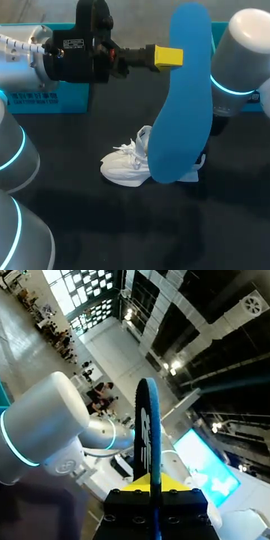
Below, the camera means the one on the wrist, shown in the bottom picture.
I'd like to know which is nearer the camera: point [204, 523] or point [138, 337].

Point [204, 523] is closer.

What's the depth of point [71, 416] in this frame in m?

Somewhere near 0.18 m.

Quick sanity check: point [100, 373] more than 4 m out from the camera?

yep

Is point [177, 361] out past 3 m from the camera?

yep

